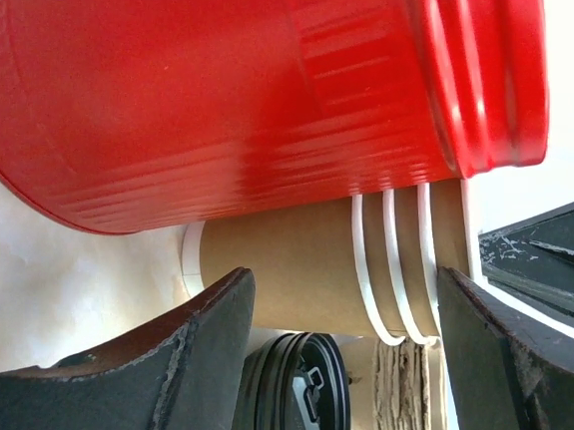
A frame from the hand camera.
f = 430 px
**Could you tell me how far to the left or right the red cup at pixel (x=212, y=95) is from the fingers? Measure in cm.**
left: 2.9 centimeters

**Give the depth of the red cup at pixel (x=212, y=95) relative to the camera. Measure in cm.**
9.6 centimeters

